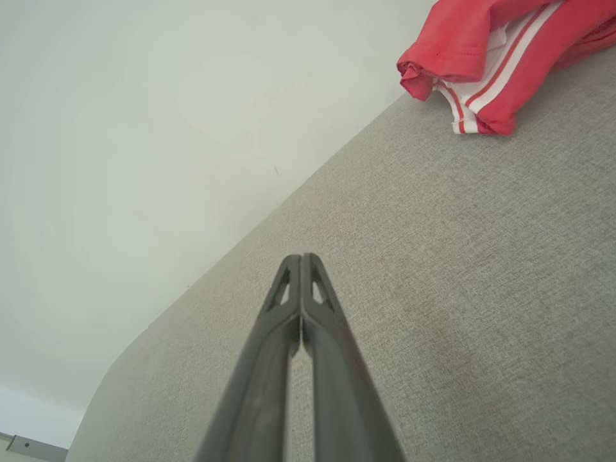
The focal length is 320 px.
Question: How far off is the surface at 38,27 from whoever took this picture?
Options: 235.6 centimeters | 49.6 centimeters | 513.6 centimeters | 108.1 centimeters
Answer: 49.6 centimeters

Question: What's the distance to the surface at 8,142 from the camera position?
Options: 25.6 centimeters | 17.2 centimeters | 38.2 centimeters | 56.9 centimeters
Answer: 56.9 centimeters

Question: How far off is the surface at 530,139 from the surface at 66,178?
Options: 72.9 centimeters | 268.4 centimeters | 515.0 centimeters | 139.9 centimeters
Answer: 72.9 centimeters

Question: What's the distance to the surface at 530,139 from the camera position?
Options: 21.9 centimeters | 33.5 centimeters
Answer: 21.9 centimeters

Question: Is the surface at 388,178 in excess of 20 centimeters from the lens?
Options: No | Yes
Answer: Yes

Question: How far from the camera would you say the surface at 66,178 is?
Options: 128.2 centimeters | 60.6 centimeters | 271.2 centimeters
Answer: 60.6 centimeters

